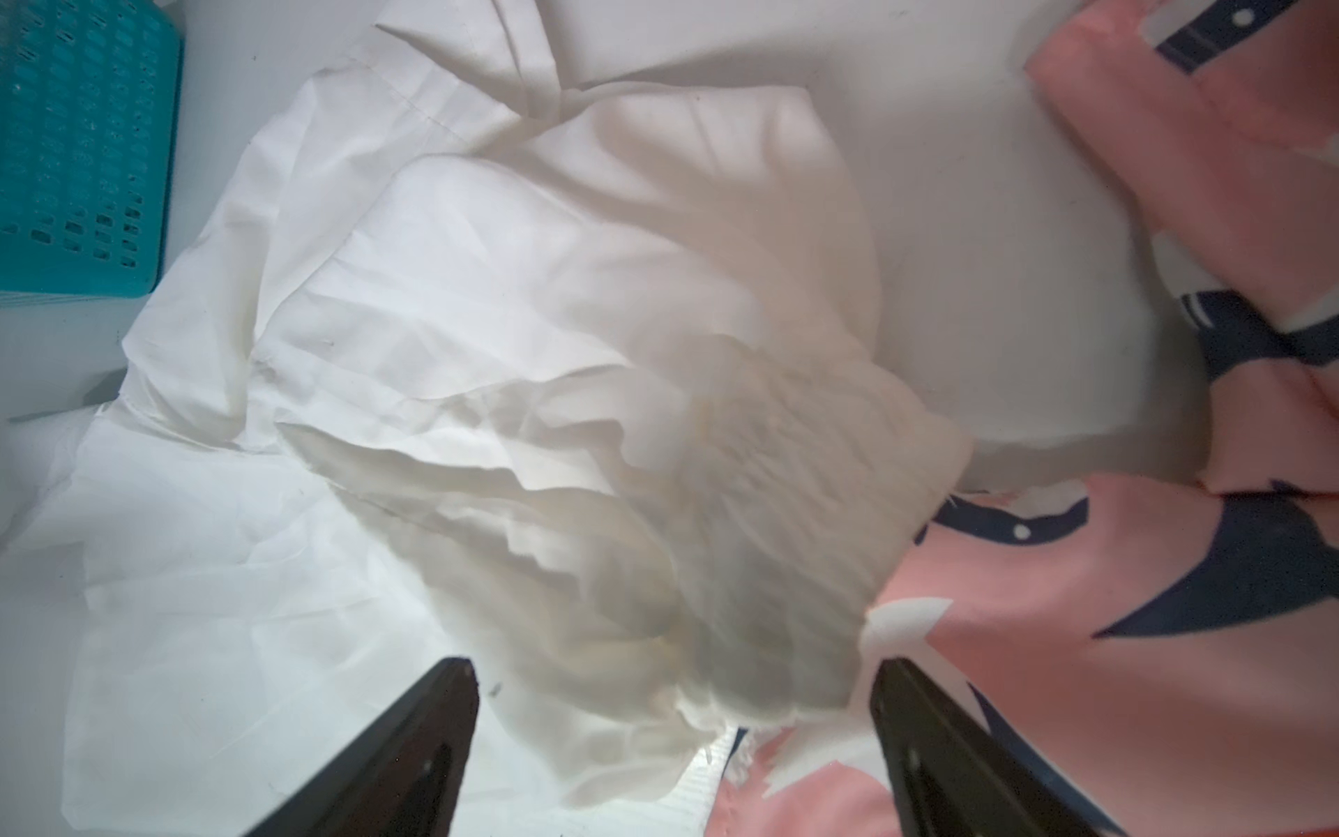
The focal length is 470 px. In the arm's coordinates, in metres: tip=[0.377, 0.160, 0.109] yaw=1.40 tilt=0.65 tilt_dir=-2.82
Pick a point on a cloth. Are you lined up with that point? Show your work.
Cloth: pixel (1118, 612)
Where the gripper would land if lowered vertically: (756, 576)
Gap right in the picture ≈ 0.105 m
Gap up in the picture ≈ 0.004 m
Picture right, in the arm's axes = (cos(yaw), sin(yaw)) = (cos(1.40), sin(1.40)) = (0.170, 0.985)
Picture up, in the arm's axes = (-sin(yaw), cos(yaw)) = (-0.985, 0.170)
Move = gap right × picture right + gap up × picture up = 0.105 × (0.170, 0.985) + 0.004 × (-0.985, 0.170) = (0.014, 0.104) m
Target = tip + move = (0.377, 0.160) + (0.014, 0.104) = (0.391, 0.264) m
Length of the move = √(0.014² + 0.104²) = 0.105 m
Lined up (within 0.02 m)? 0.105 ≥ 0.02, so no
